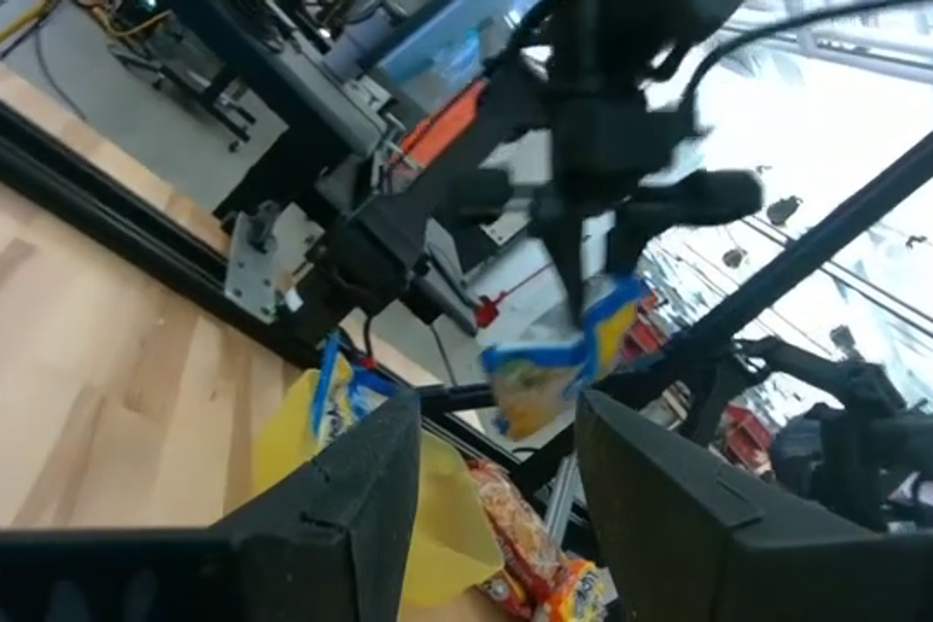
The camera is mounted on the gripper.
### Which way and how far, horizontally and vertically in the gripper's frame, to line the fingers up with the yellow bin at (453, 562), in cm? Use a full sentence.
In the end effector's frame, pointing the fingers straight at the yellow bin at (453, 562) calls for a shift of 1 centimetre left and 25 centimetres down.

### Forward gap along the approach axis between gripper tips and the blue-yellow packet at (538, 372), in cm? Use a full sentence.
The approach-axis offset between the TCP and the blue-yellow packet at (538, 372) is 21 centimetres.

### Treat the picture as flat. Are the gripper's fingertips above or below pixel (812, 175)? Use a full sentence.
In the picture, the gripper's fingertips are below pixel (812, 175).

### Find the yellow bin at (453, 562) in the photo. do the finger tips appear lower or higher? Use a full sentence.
The finger tips are higher in the photo.

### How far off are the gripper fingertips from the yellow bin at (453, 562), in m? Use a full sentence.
From the end effector fingertips to the yellow bin at (453, 562) it is 0.33 metres.

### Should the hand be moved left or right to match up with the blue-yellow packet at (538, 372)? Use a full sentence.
Compared with the jaws, the blue-yellow packet at (538, 372) is off to the right.

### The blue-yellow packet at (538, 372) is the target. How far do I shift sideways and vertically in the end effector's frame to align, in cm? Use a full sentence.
To center the blue-yellow packet at (538, 372) on the tool axis, the gripper moves 4 centimetres right and 9 centimetres down.

